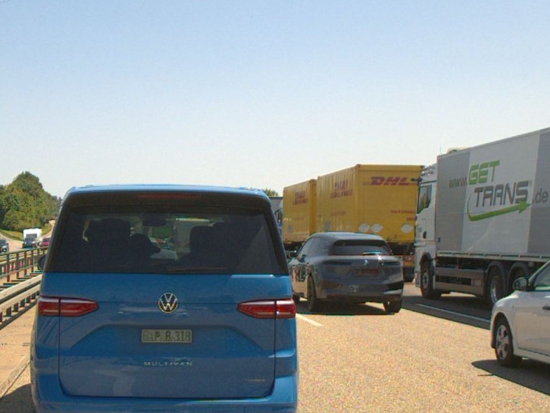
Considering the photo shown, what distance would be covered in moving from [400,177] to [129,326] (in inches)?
1273

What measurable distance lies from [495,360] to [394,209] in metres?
24.6

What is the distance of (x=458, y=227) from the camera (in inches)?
1040

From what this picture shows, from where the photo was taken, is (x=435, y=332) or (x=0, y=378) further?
(x=435, y=332)

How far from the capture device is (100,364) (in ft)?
22.1

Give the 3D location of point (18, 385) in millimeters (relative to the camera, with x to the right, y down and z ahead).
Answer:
(-2712, 1809, 10838)

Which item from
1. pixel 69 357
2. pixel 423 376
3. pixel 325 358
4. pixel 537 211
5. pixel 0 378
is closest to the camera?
pixel 69 357

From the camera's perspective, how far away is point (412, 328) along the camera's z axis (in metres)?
18.9

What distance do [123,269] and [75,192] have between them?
2.03ft

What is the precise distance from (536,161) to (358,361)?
9.45 meters

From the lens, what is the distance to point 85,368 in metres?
6.72

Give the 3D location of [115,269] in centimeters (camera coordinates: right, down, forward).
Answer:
(-103, 39, 673)

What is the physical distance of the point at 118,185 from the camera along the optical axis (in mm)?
7247

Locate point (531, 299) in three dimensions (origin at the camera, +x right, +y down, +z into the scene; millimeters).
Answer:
(3028, 1063, 12861)

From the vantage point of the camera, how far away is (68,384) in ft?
22.2

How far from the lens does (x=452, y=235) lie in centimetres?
2674

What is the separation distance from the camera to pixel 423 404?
10.2 metres

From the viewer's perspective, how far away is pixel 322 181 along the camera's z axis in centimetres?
4454

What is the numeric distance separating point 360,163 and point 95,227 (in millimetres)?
30620

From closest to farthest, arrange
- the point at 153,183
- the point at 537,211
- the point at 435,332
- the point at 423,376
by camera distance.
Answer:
the point at 153,183
the point at 423,376
the point at 435,332
the point at 537,211

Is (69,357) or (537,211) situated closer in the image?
(69,357)

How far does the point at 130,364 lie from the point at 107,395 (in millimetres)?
259

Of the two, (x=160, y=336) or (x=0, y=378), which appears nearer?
(x=160, y=336)
